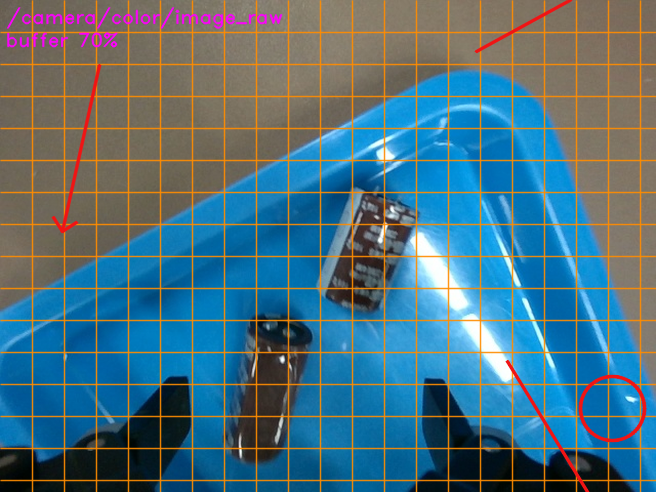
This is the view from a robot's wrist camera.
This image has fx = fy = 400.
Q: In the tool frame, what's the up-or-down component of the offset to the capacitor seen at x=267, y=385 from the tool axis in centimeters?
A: Nudge it 0.6 cm up.
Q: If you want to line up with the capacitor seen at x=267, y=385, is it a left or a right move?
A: Confirmed: left.
